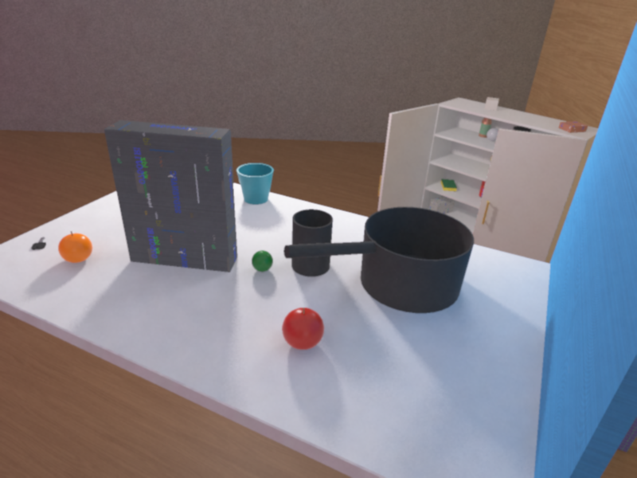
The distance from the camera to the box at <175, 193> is 828mm.
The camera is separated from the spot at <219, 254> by 884mm.
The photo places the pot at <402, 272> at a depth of 782mm.
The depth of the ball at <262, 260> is 883mm.
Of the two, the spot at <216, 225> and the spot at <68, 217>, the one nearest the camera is the spot at <216, 225>.
